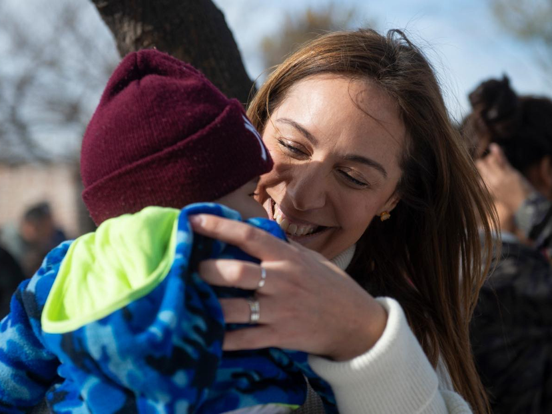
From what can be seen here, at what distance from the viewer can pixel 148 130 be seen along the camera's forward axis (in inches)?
55.3

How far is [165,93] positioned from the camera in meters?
1.44

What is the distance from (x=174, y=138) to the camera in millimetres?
1417

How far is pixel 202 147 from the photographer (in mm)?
1430

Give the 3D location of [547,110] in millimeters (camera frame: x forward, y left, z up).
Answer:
(4021, -1724, 612)

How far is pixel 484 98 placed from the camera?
155 inches

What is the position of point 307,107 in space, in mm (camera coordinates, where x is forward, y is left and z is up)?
(2018, -100, 318)

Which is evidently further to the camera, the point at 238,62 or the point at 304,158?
the point at 238,62

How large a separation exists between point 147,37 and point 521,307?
86.6 inches

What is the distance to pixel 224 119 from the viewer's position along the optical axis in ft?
4.86

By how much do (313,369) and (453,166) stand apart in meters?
1.15

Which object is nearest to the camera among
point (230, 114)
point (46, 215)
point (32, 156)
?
point (230, 114)

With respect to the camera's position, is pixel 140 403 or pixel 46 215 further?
pixel 46 215

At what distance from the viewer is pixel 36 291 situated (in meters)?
1.39

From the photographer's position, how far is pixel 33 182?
60.4ft

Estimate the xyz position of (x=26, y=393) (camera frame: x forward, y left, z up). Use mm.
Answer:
(1453, 576, -429)

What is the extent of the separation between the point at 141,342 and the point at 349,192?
3.41 ft

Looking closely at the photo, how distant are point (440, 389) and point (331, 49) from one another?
1189 mm

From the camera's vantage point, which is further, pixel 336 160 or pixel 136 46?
pixel 136 46

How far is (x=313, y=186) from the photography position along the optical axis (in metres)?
1.93

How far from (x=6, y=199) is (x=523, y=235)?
689 inches

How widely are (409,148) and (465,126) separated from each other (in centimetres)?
184

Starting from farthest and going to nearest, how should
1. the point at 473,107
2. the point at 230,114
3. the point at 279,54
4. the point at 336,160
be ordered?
the point at 279,54
the point at 473,107
the point at 336,160
the point at 230,114
